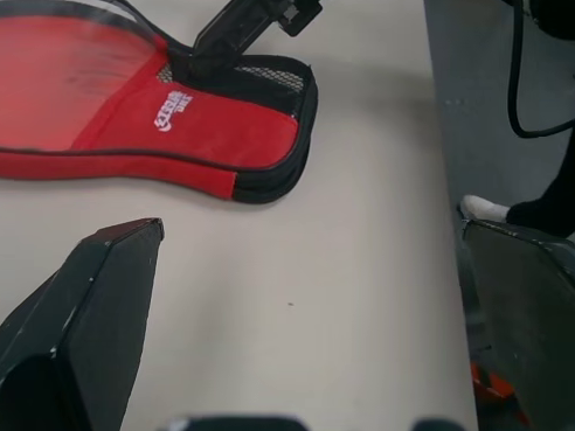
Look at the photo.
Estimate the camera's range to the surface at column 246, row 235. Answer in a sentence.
It's roughly 23.9 cm from the lens.
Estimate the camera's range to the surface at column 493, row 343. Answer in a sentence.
It's roughly 9.5 cm from the lens.
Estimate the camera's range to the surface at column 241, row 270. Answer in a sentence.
It's roughly 22.6 cm from the lens.
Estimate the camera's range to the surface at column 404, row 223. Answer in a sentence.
It's roughly 26.3 cm from the lens.
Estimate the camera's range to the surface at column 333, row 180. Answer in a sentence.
It's roughly 27.4 cm from the lens.
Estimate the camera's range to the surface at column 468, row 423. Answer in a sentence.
It's roughly 19.8 cm from the lens.
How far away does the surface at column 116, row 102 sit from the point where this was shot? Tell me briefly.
Close to 26.8 cm.
